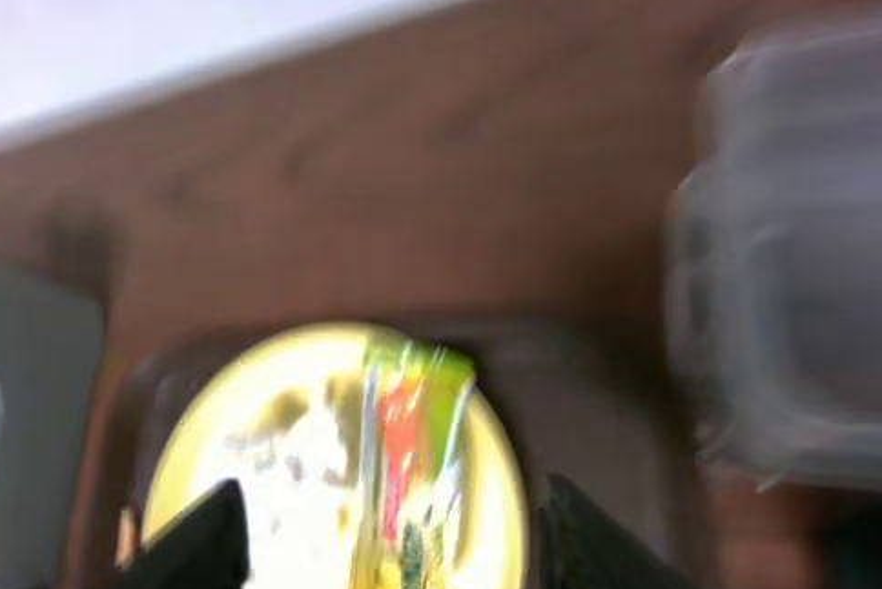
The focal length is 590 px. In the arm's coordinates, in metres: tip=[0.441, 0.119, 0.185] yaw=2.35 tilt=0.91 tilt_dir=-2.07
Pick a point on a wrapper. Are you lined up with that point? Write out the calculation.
Wrapper: at (414, 478)
Where the gripper would land, going straight down: (535, 563)
Offset right in the picture ≈ -0.046 m
Offset up in the picture ≈ 0.034 m
Picture right, in the arm's axes = (cos(yaw), sin(yaw)) = (cos(2.35), sin(2.35)) = (-0.703, 0.711)
Picture up, in the arm's axes = (-sin(yaw), cos(yaw)) = (-0.711, -0.703)
Move = offset right × picture right + offset up × picture up = -0.046 × (-0.703, 0.711) + 0.034 × (-0.711, -0.703) = (0.008, -0.057) m
Goal = tip + move = (0.441, 0.119) + (0.008, -0.057) = (0.449, 0.062) m
Distance to move = √(0.008² + (-0.057)²) = 0.058 m
Lined up (within 0.02 m)? 0.058 ≥ 0.02, so no
